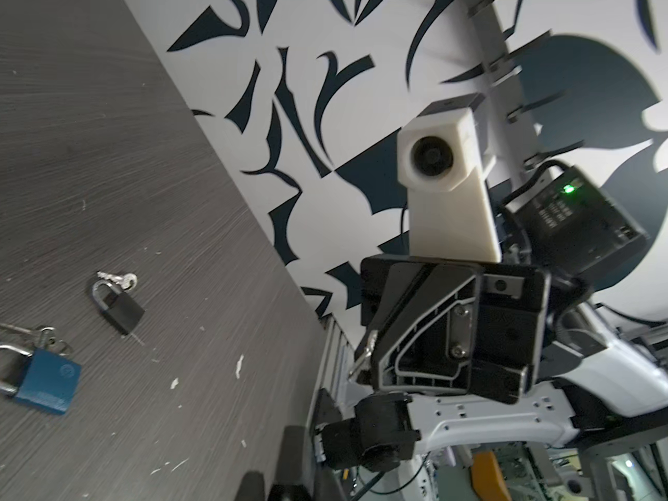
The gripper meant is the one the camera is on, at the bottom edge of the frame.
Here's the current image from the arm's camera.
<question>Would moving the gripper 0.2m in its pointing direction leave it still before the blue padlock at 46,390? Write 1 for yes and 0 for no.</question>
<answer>0</answer>
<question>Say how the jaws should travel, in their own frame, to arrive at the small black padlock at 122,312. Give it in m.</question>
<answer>0.150m to the left / 0.073m down / 0.228m forward</answer>
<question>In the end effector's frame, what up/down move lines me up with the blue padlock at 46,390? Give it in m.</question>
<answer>0.079m down</answer>
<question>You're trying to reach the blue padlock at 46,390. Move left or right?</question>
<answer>left</answer>
